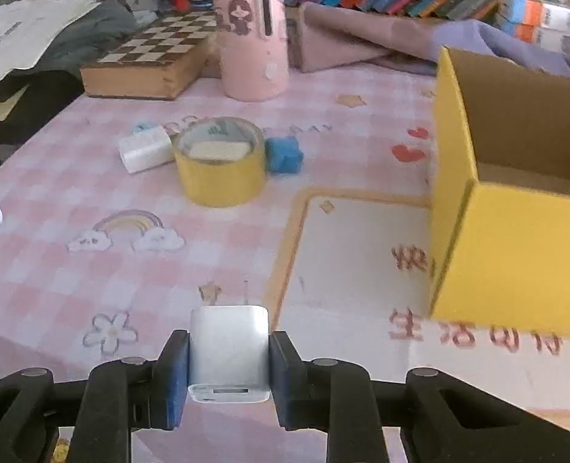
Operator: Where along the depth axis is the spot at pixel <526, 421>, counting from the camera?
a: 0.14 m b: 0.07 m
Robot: b
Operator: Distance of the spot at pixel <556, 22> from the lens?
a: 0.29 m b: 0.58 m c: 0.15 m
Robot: b
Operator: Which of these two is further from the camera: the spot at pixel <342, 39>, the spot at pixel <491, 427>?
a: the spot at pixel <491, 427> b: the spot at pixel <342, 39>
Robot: b
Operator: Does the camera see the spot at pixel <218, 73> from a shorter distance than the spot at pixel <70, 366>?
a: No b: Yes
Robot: a
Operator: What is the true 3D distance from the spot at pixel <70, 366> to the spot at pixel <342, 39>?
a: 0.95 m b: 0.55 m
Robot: b
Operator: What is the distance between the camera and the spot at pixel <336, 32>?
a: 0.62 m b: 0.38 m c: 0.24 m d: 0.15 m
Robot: a
